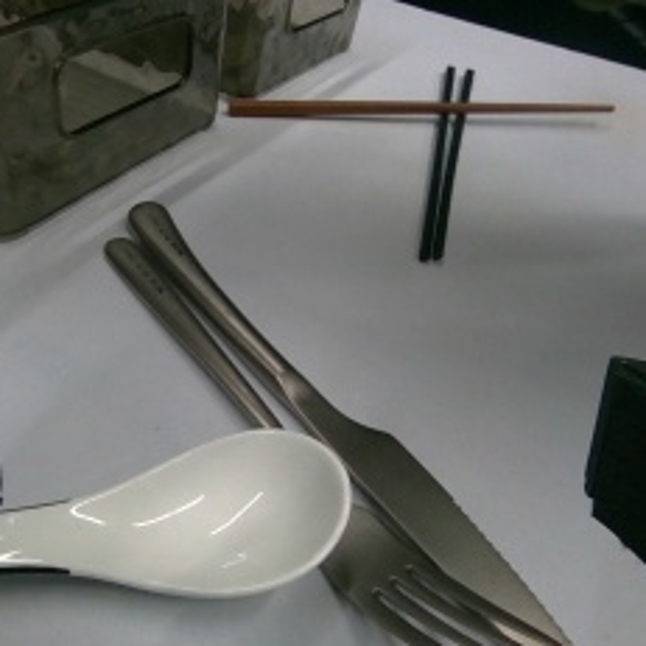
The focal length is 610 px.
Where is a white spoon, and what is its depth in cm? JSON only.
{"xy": [213, 527], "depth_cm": 15.2}
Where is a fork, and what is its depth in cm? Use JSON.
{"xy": [420, 608], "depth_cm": 14.8}
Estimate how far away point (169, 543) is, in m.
0.15
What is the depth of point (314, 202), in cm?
28.3
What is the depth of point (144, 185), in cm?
27.4
